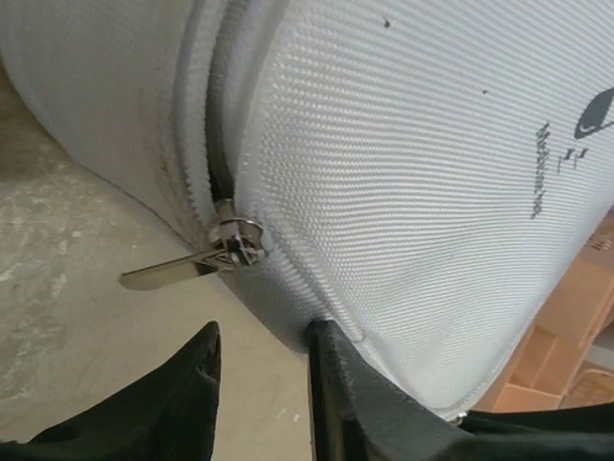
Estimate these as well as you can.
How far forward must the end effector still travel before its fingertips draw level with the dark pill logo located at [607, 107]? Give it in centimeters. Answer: About 8.7 centimeters.
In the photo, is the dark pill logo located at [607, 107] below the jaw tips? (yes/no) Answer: No.
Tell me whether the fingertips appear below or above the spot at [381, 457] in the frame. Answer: Above.
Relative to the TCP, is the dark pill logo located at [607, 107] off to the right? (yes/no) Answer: Yes.
